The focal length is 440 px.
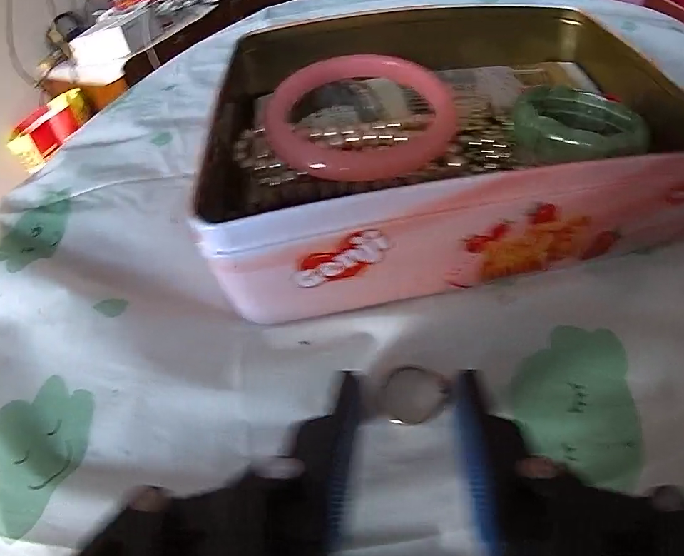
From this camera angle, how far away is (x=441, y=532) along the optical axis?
9.7cm

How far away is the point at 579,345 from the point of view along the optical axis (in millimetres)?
122

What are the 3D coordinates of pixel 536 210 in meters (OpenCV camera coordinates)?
(0.056, -0.020, 0.118)

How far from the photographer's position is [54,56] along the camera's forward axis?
993mm

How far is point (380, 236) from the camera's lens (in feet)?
0.39

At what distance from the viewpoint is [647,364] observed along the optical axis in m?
0.11

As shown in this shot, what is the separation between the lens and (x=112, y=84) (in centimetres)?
92.9

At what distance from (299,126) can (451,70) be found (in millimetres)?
114

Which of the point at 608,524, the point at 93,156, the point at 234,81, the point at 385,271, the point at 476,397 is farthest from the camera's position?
the point at 93,156

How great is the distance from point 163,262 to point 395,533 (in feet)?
0.42

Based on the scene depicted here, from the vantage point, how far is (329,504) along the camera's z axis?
0.08 m

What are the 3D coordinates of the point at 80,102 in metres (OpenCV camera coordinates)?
(-0.752, -0.476, 1.001)

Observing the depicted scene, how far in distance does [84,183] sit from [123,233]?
0.192ft

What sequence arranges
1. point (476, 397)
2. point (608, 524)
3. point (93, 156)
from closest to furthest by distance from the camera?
point (608, 524) → point (476, 397) → point (93, 156)

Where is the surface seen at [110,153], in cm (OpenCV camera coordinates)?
(-13.3, -6.8, 21.7)

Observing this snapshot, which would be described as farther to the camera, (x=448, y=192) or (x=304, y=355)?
(x=304, y=355)

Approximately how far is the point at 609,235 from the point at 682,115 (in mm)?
77

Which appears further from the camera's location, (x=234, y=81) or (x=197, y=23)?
(x=197, y=23)

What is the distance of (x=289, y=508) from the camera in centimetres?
7.6

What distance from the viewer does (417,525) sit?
99 mm

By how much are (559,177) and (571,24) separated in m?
0.16

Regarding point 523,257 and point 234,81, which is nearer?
point 523,257

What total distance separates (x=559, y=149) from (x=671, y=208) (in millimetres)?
49
